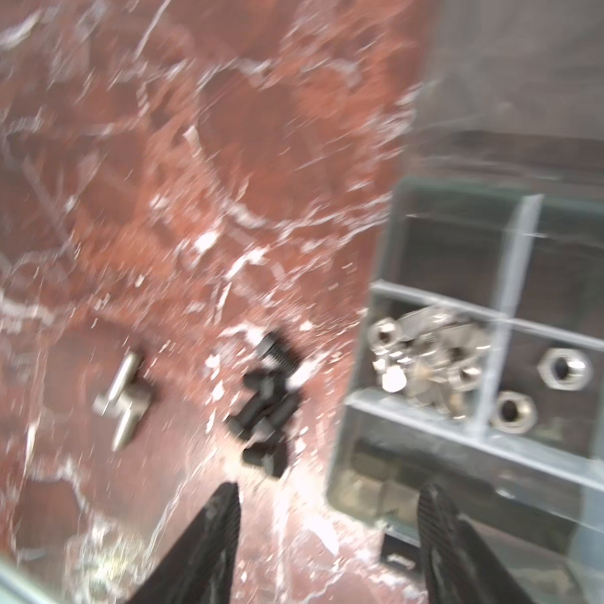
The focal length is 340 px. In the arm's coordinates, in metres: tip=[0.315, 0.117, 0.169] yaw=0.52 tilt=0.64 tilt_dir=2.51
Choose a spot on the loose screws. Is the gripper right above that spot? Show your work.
Loose screws: pixel (267, 412)
Going straight down, the gripper lands at: (380, 420)
Offset right in the image ≈ -0.094 m
Offset up in the image ≈ -0.009 m, after correcting for the viewing angle (in raw pixels, the point is above the landing spot)
Image right, in the arm's axes = (cos(yaw), sin(yaw)) = (cos(0.52), sin(0.52)) = (0.868, 0.497)
Image up, in the arm's axes = (-sin(yaw), cos(yaw)) = (-0.497, 0.868)
Move = offset right × image right + offset up × image up = -0.094 × (0.868, 0.497) + (-0.009) × (-0.497, 0.868) = (-0.077, -0.055) m
New position = tip + move = (0.315, 0.117) + (-0.077, -0.055) = (0.238, 0.062) m
Distance to move = √((-0.077)² + (-0.055)²) = 0.095 m
Lined up (within 0.02 m)? 0.095 ≥ 0.02, so no
